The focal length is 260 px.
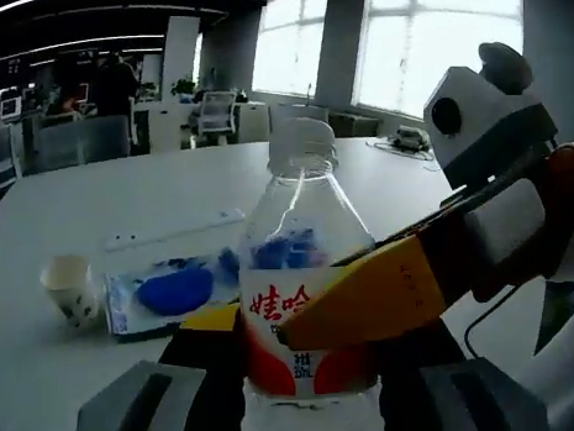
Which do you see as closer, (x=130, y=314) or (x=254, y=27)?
(x=130, y=314)

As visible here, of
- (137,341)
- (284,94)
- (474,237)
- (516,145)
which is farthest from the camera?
(284,94)

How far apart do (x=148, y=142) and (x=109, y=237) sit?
2736 millimetres

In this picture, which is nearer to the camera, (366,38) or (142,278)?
(142,278)

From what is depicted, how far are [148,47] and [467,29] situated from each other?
19.881ft

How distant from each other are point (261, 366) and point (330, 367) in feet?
0.083

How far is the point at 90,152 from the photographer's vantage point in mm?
799

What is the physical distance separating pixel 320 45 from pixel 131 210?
325.2cm

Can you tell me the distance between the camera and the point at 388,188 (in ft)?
2.516

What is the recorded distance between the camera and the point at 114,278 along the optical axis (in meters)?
0.302

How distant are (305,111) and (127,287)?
1495 millimetres

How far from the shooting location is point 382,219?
57.5cm

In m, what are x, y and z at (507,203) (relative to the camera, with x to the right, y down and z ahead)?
(0.062, -0.002, 0.055)

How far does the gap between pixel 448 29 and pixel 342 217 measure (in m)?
2.611

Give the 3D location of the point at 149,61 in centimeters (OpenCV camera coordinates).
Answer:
(-322.5, -335.2, 455.5)

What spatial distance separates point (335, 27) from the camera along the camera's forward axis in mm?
2499

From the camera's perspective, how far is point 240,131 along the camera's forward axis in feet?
10.681

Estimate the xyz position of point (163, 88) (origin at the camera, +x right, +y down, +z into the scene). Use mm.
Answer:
(-2657, -2557, 4551)

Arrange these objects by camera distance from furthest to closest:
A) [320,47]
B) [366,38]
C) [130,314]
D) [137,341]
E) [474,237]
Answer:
1. [320,47]
2. [366,38]
3. [130,314]
4. [137,341]
5. [474,237]

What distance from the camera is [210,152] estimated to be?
0.955 meters

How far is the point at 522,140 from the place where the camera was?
3.21 inches

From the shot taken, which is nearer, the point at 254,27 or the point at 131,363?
the point at 131,363

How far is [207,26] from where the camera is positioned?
4997 millimetres
